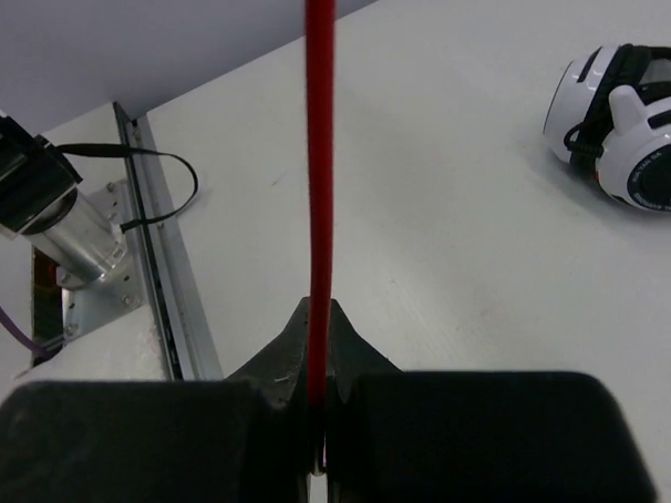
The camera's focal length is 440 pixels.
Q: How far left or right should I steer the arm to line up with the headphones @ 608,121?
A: 21.8 centimetres right
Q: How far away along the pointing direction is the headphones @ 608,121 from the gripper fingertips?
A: 19.7 centimetres
